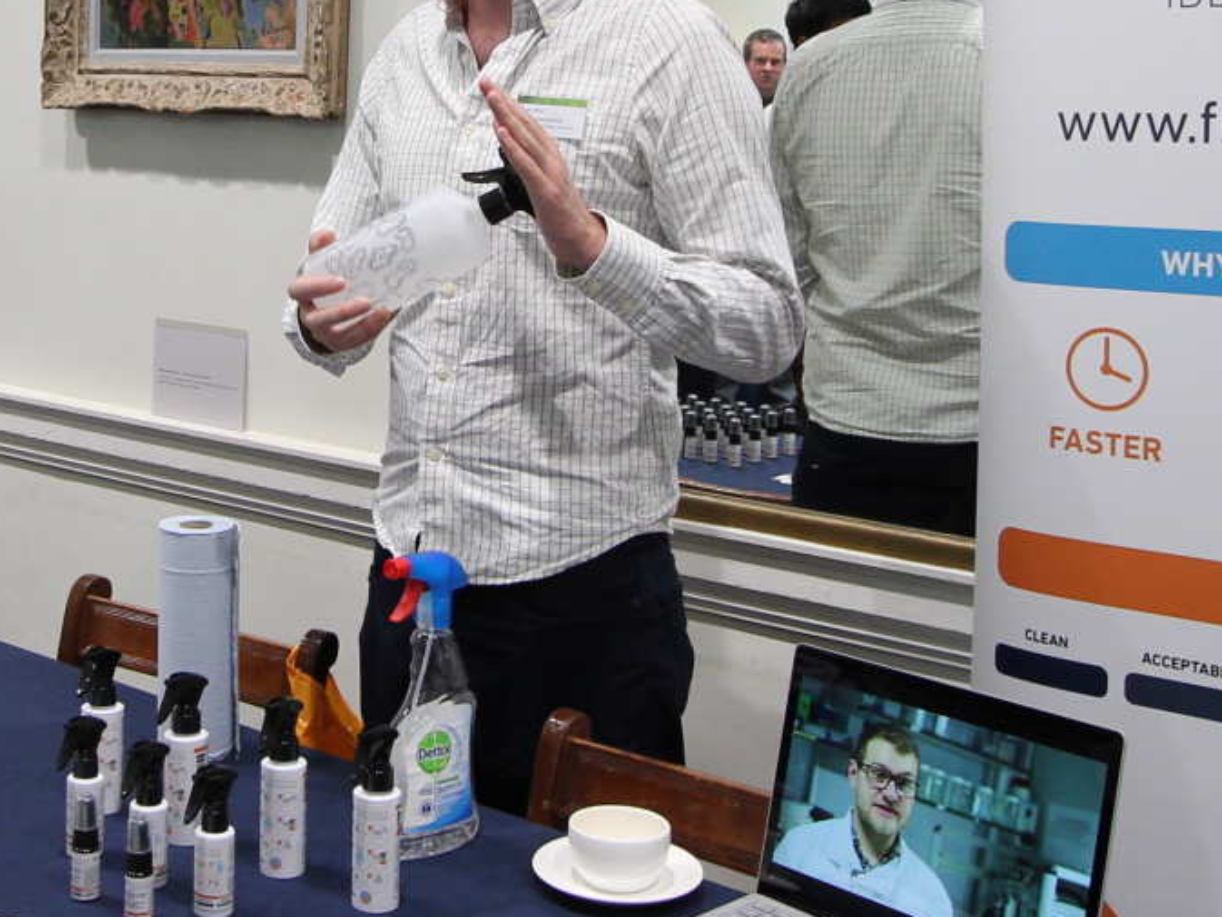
In the comparison between the laptop @ <903, 894> and the dark trousers @ <551, 658>, the closer to the camera is the laptop.
